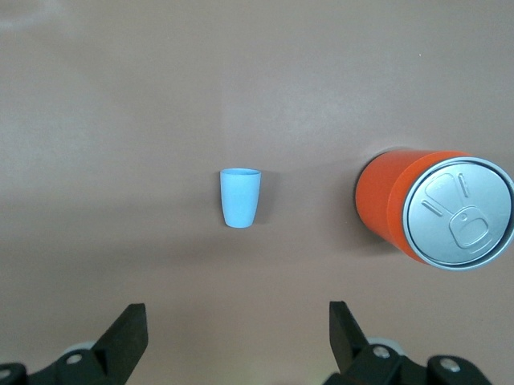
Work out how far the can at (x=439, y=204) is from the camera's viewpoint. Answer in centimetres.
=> The depth is 43.4 centimetres.
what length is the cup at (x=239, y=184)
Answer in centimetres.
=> I'd say 11.9 centimetres.
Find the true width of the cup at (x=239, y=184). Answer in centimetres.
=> I'd estimate 7.0 centimetres.
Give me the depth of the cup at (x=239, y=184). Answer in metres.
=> Roughly 0.569 metres.
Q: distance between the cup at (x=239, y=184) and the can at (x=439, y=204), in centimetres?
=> Straight line: 32.1 centimetres.
